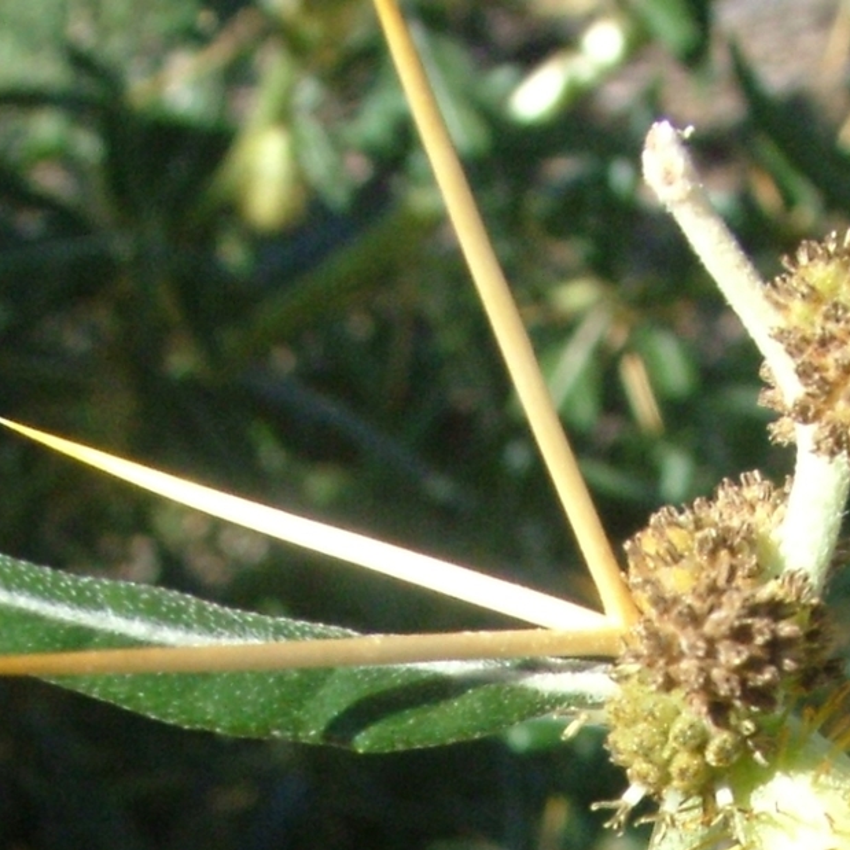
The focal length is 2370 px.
In the real world, how long is the flower head cluster located at (713, 637)? Answer in a sentence. The estimate for the length of the flower head cluster located at (713, 637) is 1.1 cm.
the flower head cluster located at (713, 637), width
Answer in a sentence. The flower head cluster located at (713, 637) measures 0.7 cm across.
depth from camera for the long yellow thorn located at (335, 541)
Answer in a sentence. The long yellow thorn located at (335, 541) appears at a camera distance of 7.9 cm.
